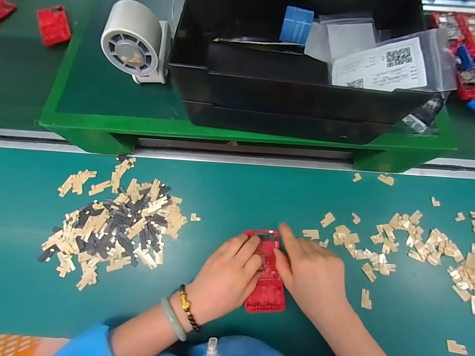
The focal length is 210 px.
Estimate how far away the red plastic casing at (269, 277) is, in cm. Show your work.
Edges: (264, 230), (265, 312)
Actual span: about 13.7 cm
Span in the image = sqrt((265 - 264)^2 + (312 - 230)^2) = 82 px
Distance = focal length * actual span / span in the image = 210 * 13.7 / 82 = 35.1 cm
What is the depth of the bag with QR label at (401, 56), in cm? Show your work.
Edges: (331, 65), (455, 64)
Actual span: about 12.9 cm
Span in the image = sqrt((455 - 331)^2 + (65 - 64)^2) = 124 px
Distance = focal length * actual span / span in the image = 210 * 12.9 / 124 = 21.8 cm
